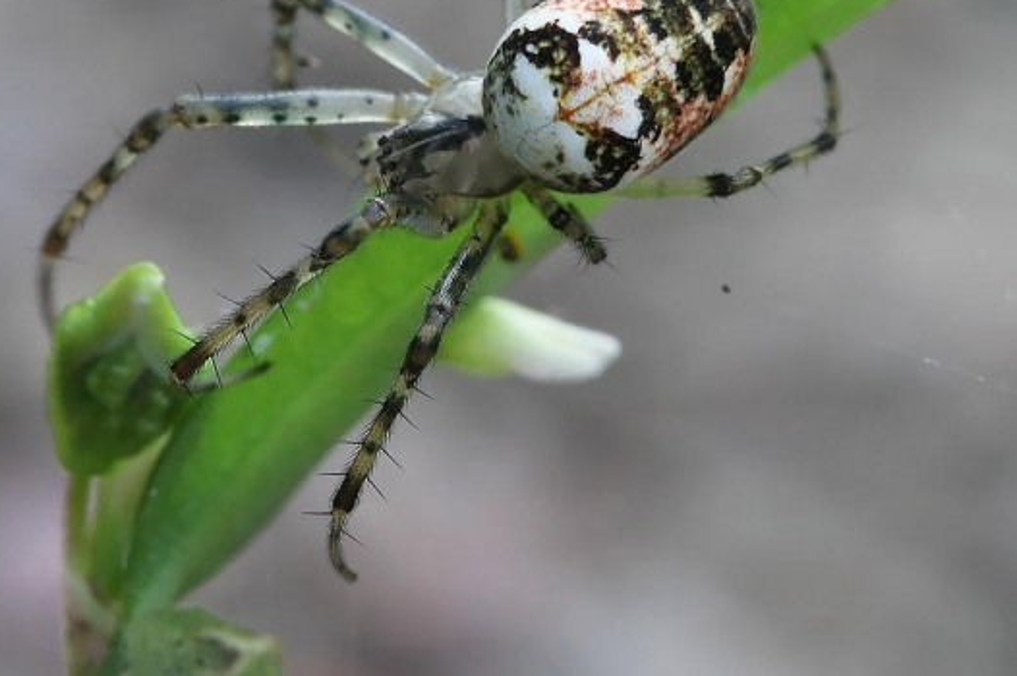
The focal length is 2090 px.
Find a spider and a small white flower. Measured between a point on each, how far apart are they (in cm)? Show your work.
Spider: pixel (492, 130), depth ≈ 4.4 cm
Small white flower: pixel (524, 344), depth ≈ 3.8 cm
Offset across the image ≈ 0.4 cm
Depth offset = 4.4 - 3.8 = 0.6 cm
Straight-line distance = √(offset across the image² + depth offset²) = √(0.4² + 0.6²) = 0.7 cm
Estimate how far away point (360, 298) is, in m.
0.037
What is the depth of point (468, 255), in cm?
3.9
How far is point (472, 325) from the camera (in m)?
0.038
